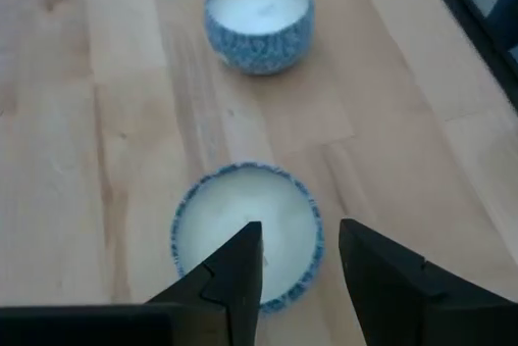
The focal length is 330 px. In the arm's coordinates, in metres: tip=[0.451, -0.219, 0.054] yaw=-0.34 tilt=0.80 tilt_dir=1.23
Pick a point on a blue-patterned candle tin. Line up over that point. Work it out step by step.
Blue-patterned candle tin: pixel (288, 228)
Going straight down, the gripper lands at: (294, 247)
Gap right in the picture ≈ -0.003 m
Gap up in the picture ≈ 0.008 m
Picture right, in the arm's axes = (cos(yaw), sin(yaw)) = (cos(-0.34), sin(-0.34)) = (0.943, -0.333)
Picture up, in the arm's axes = (-sin(yaw), cos(yaw)) = (0.333, 0.943)
Move = gap right × picture right + gap up × picture up = -0.003 × (0.943, -0.333) + 0.008 × (0.333, 0.943) = (0.000, 0.009) m
Target = tip + move = (0.451, -0.219) + (0.000, 0.009) = (0.451, -0.210) m
Length of the move = √(0.000² + 0.009²) = 0.009 m
Lined up already (within 0.02 m)? 0.009 < 0.02, so yes
